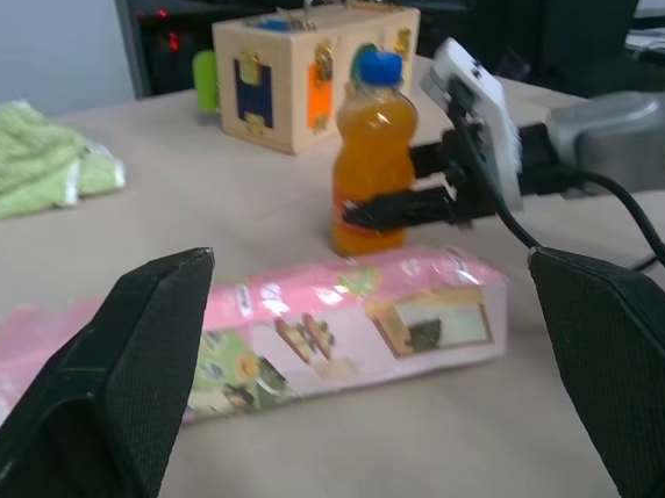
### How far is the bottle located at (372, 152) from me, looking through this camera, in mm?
Close to 287 millimetres.

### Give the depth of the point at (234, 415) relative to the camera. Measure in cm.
23.3 centimetres from the camera.

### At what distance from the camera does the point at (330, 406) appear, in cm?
About 23.9 centimetres.

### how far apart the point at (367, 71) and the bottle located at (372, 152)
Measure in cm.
Best guess: 4.8 centimetres.

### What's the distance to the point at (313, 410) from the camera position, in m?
0.237 metres.

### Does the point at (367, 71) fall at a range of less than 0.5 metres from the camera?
yes

